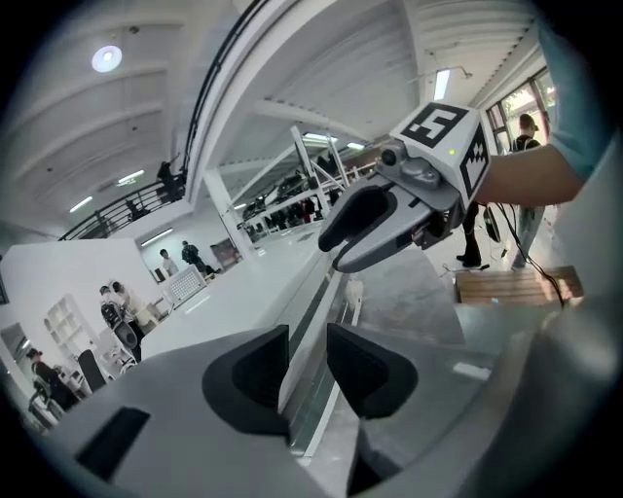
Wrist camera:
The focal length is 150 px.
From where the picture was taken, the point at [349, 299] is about 0.4 m away.
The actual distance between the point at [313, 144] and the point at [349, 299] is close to 1.5 m.
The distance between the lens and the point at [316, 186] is 1.2 m.
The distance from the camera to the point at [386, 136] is 3.8 m.
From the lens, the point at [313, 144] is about 1.3 m away.
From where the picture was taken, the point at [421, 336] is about 0.3 m away.
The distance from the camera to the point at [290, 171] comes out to 2.0 m.
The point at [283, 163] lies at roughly 1.5 m from the camera.
